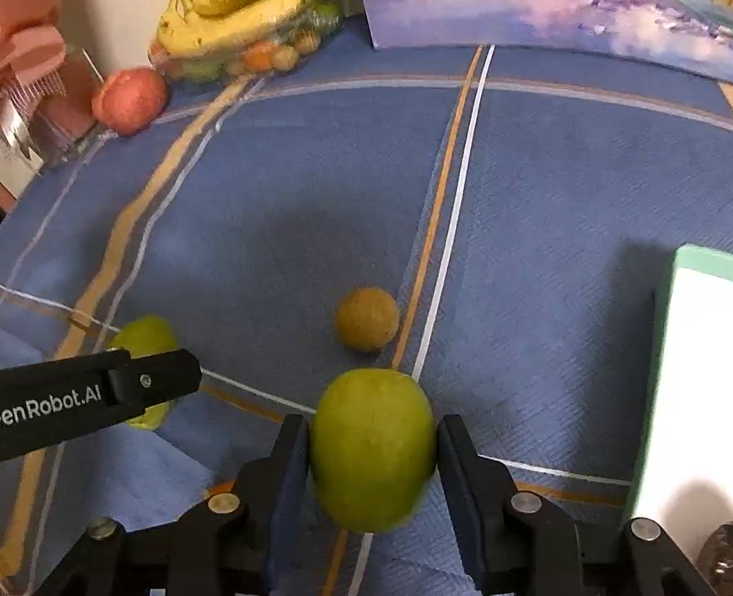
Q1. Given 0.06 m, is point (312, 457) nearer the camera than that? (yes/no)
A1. no

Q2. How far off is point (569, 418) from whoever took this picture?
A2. About 0.135 m.

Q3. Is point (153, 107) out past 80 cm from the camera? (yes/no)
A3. no

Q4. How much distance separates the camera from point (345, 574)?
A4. The depth is 0.128 m.

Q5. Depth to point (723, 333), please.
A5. It's about 0.125 m away.

